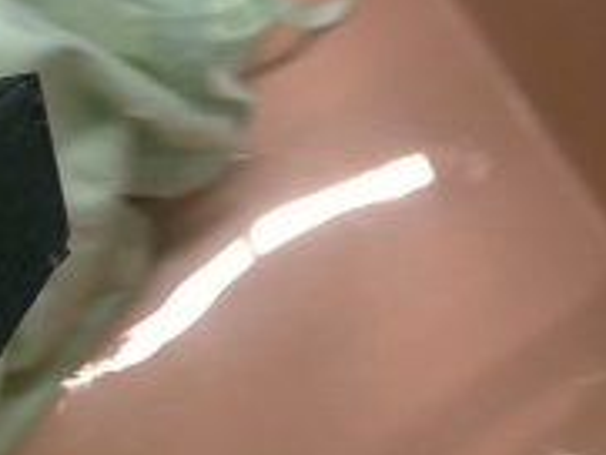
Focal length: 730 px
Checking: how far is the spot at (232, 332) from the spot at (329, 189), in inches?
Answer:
1.8 in
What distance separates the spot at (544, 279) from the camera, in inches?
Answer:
7.7 in
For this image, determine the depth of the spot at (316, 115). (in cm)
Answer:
20.4 cm
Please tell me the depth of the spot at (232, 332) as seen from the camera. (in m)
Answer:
0.182 m
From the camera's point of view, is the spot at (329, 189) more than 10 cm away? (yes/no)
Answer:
Yes
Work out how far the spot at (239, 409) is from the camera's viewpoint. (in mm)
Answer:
177 mm
